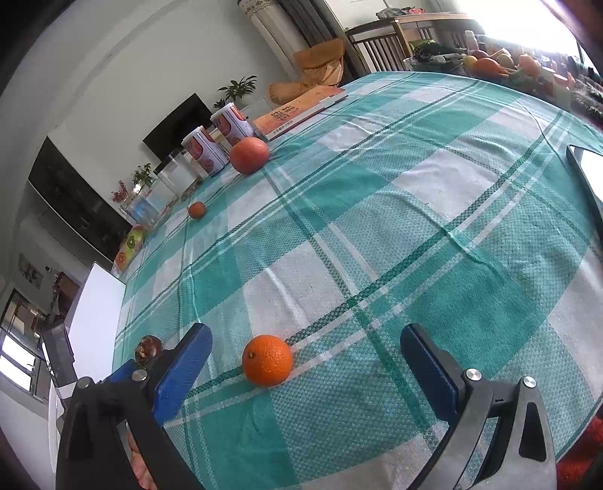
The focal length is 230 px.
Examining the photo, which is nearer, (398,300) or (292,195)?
(398,300)

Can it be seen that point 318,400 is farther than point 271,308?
No

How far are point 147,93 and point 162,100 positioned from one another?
0.802 feet

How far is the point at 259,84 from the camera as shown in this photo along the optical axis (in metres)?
2.17

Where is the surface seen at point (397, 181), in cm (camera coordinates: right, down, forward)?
(8.6, -7.2, 19.4)

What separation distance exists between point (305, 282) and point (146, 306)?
0.954ft

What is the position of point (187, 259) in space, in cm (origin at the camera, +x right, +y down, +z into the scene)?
(-17.4, 0.1, 31.1)

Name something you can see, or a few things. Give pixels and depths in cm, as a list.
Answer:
- book (298, 113): 41.8 cm
- chestnut (148, 349): 20.2 cm

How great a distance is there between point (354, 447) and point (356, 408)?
0.080 ft

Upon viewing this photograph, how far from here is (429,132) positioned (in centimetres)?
21.4

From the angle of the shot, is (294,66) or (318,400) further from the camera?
(294,66)

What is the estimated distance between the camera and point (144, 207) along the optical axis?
18.67 inches

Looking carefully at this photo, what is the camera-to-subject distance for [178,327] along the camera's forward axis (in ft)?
0.75

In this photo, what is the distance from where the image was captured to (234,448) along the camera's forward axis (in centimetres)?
11.8

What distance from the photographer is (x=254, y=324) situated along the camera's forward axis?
17.9 cm

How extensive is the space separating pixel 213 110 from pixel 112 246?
2397 millimetres

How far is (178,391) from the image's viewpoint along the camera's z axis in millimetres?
70

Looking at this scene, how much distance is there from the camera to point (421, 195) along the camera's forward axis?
0.17 metres
